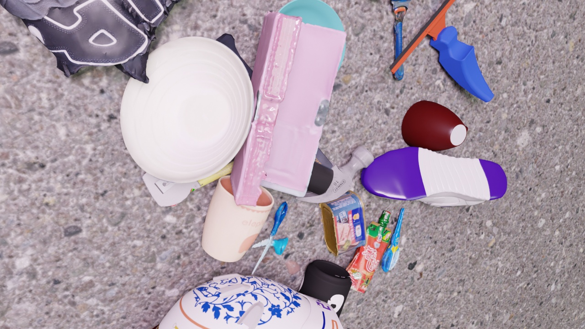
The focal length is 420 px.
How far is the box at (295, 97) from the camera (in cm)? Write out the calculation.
Edge pixels: (296, 17), (254, 205)
True size parallel to the image plane ≈ 24.4 cm
Apparent size = √((296 − 254)² + (205 − 17)²) = 193 px
Distance from the camera = focal length × true size / apparent size = 420 × 24.4 / 193 = 53.1 cm
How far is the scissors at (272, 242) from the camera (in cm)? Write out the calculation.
Edge pixels: (286, 202), (252, 275)
True size parallel to the image plane ≈ 12.3 cm
Apparent size = √((286 − 252)² + (275 − 202)²) = 81 px
Distance from the camera = focal length × true size / apparent size = 420 × 12.3 / 81 = 63.8 cm
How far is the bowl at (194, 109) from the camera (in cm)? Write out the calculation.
Edge pixels: (186, 36), (186, 183)
True size parallel to the image plane ≈ 18.1 cm
Apparent size = 183 − 36 = 147 px
Distance from the camera = focal length × true size / apparent size = 420 × 18.1 / 147 = 51.7 cm
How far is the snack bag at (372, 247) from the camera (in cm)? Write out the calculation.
Edge pixels: (390, 212), (351, 288)
True size parallel to the image plane ≈ 15.7 cm
Apparent size = √((390 − 351)² + (288 − 212)²) = 85 px
Distance from the camera = focal length × true size / apparent size = 420 × 15.7 / 85 = 77.6 cm
